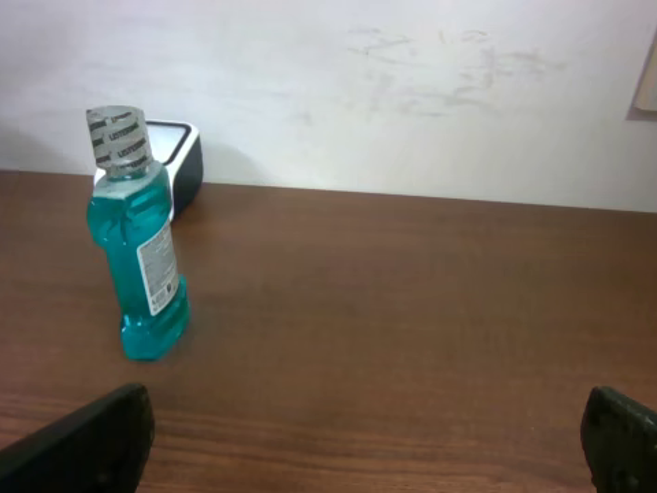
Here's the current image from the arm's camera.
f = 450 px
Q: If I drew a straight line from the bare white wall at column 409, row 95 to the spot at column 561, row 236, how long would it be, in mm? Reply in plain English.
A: Approximately 263 millimetres.
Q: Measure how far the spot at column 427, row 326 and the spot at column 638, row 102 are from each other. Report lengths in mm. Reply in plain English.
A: Best guess: 429 millimetres.
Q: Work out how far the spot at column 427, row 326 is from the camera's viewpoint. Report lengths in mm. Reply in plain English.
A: It's 378 millimetres away.
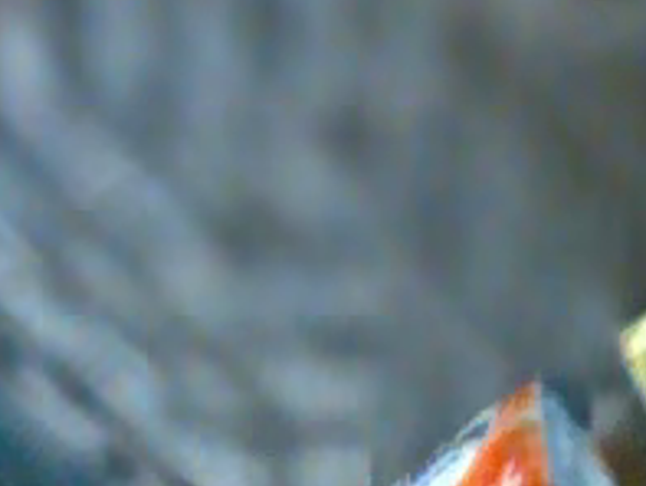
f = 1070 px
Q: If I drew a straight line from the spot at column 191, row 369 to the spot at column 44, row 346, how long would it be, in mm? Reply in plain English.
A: Approximately 32 millimetres.
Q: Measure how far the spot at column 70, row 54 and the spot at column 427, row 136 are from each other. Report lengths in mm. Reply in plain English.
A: Best guess: 74 millimetres.
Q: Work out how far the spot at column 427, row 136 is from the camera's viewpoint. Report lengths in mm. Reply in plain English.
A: It's 235 millimetres away.
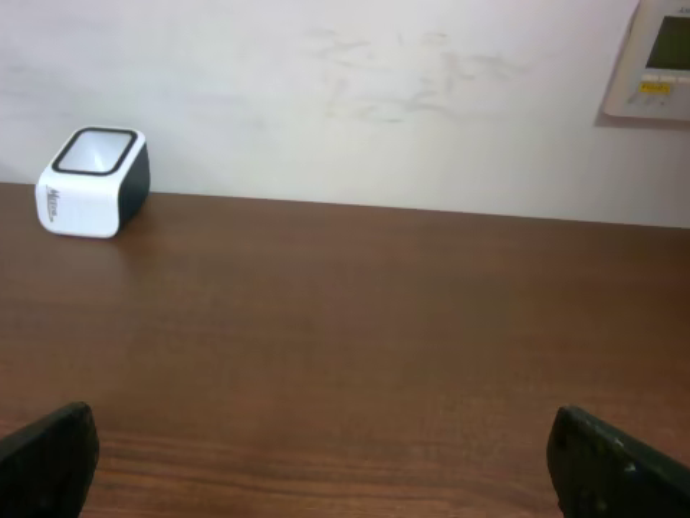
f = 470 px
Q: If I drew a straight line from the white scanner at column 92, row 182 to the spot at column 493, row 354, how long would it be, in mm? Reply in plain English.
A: Approximately 425 millimetres.
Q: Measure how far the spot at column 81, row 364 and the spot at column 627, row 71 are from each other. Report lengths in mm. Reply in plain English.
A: Best guess: 646 millimetres.
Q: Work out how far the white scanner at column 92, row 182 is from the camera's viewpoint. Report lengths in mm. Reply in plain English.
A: It's 473 millimetres away.
